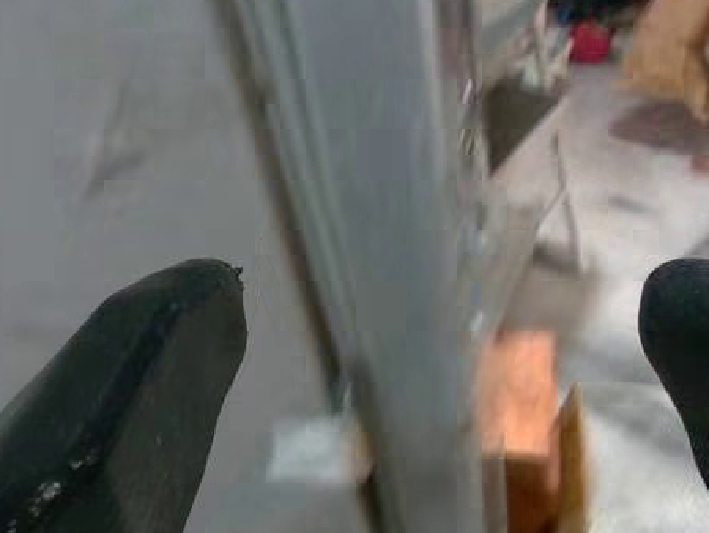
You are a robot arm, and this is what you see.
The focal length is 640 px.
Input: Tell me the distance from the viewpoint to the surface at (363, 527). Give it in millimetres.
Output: Approximately 261 mm.
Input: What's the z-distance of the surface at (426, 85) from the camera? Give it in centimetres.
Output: Approximately 14.2 cm.
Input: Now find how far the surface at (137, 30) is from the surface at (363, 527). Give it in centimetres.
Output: Approximately 20.4 cm.
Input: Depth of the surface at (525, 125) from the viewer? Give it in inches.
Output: Approximately 37.4 in.
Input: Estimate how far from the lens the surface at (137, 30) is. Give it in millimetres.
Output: Approximately 138 mm.
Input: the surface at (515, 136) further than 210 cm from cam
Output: No.
